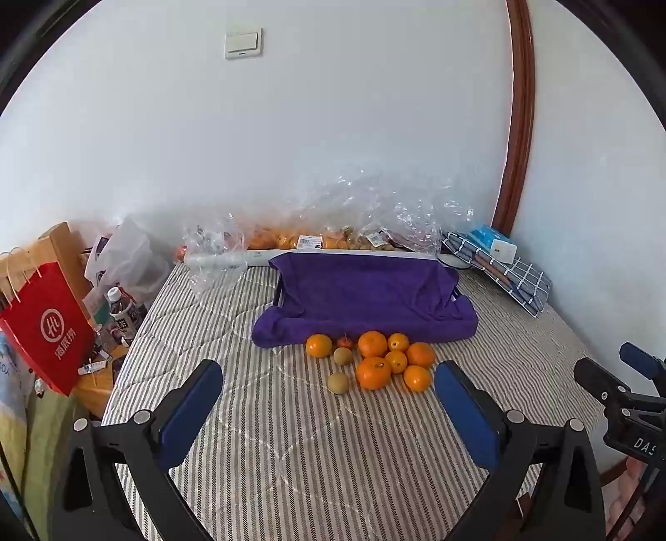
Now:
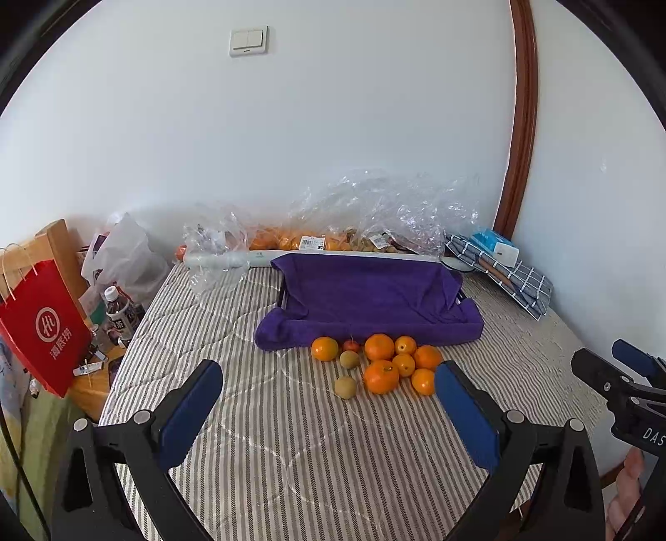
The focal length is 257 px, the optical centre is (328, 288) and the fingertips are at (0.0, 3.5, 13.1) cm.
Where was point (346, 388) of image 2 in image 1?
[339, 383]
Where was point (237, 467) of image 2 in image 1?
[233, 459]
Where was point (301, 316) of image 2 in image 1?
[297, 314]
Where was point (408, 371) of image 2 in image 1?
[401, 368]
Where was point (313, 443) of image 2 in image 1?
[306, 436]
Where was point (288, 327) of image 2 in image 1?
[284, 325]
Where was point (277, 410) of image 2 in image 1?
[272, 404]
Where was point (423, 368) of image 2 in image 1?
[416, 364]
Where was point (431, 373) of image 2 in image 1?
[424, 370]
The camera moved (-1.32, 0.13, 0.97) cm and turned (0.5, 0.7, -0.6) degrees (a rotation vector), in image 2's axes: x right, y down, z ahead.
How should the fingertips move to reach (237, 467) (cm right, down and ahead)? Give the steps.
In image 1: (233, 459)
Lens distortion: too large to triangulate
Depth ≈ 20.0 cm
Right of the camera ≈ -9.2 cm
Down from the camera ≈ 18.1 cm
From the fingertips = (right, down, depth) - fingertips = (-9.2, 18.1, 20.0) - (0.0, 3.5, 13.1) = (-9.2, 14.6, 6.9) cm
Between the fingers? no
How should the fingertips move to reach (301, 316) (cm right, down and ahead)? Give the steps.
In image 1: (297, 314)
Lens distortion: small
Corrected for the turn = (297, 314) rotated by (-0.5, -0.7, 0.6) degrees = (293, 316)
Shift in x = 293 - 301 = -8 px, too small to triangulate
Depth ≈ 39.0 cm
Right of the camera = (x - centre x) · depth / focal length = (301 - 328) · 39.0 / 257 = -4.1 cm
Down from the camera = (y - centre y) · depth / focal length = (316 - 288) · 39.0 / 257 = 4.2 cm
From the fingertips = (right, down, depth) - fingertips = (-4.1, 4.2, 39.0) - (0.0, 3.5, 13.1) = (-4.1, 0.7, 25.9) cm
Between the fingers? no
